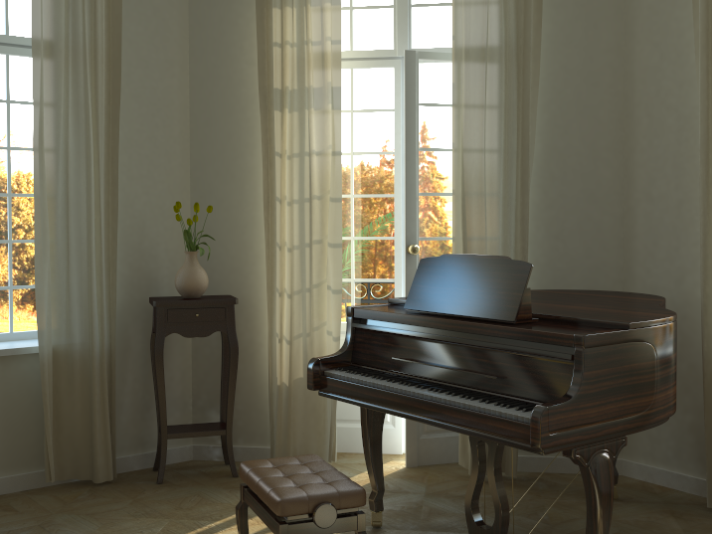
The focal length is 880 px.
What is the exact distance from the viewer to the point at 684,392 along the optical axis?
5233 mm

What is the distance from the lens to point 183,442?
5.90 m

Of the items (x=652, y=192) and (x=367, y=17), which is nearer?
(x=652, y=192)

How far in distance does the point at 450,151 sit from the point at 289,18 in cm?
134

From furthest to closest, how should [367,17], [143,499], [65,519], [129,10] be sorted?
[367,17], [129,10], [143,499], [65,519]

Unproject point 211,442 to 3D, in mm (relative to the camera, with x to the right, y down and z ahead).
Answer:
(-971, 1173, 5929)

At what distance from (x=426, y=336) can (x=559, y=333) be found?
0.76m

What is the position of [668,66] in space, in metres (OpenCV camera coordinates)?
(1.85, -1.19, 5.23)

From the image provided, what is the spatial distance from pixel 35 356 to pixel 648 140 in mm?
3922

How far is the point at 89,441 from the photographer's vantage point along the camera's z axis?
5349mm

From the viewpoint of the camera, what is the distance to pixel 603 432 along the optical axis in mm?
3458

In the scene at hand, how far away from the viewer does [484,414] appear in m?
3.52

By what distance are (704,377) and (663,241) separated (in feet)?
2.87

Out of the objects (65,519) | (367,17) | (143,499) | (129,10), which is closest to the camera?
(65,519)

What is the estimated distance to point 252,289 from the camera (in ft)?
19.2

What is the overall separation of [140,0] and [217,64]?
2.04 feet

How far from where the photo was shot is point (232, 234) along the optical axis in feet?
19.1

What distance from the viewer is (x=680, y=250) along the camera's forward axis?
5.22m

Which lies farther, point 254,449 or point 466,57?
point 254,449

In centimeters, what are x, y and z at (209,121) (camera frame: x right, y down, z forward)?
(-97, -96, 582)

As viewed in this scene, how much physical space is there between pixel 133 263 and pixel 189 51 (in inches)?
57.3

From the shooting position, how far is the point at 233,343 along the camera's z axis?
18.0 feet

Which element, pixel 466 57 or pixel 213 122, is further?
pixel 213 122
